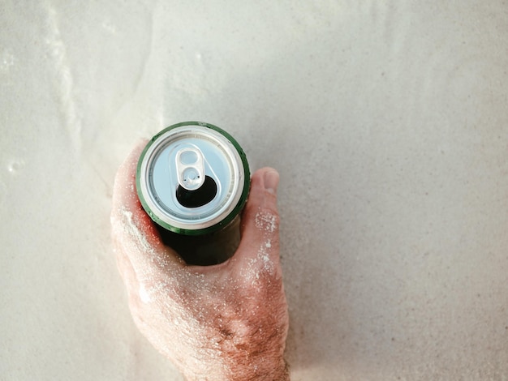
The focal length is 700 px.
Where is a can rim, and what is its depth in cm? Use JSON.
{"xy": [232, 211], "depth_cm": 40.3}
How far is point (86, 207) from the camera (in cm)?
50.6
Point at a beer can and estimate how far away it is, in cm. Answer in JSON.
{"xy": [195, 190], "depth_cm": 40.4}
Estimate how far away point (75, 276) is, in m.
0.501
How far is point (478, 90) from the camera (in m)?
0.525
